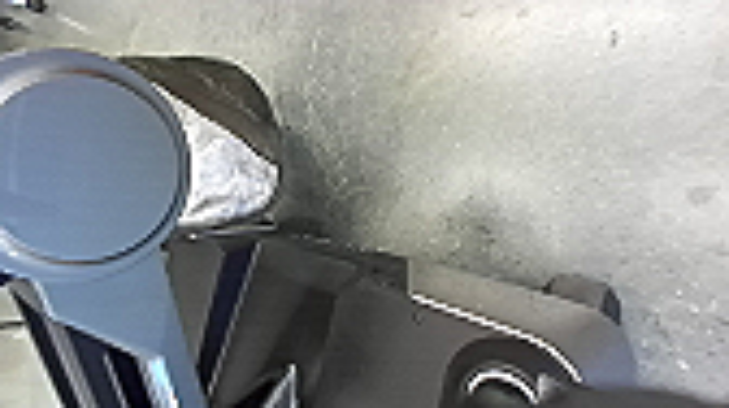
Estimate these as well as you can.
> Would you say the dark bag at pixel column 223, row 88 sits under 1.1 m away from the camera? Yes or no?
yes
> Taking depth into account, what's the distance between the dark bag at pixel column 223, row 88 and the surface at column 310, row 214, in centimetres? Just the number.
30.0
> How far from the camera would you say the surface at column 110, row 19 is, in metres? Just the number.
1.428
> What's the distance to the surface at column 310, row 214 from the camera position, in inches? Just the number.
30.7
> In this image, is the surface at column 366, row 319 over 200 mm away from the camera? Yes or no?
yes
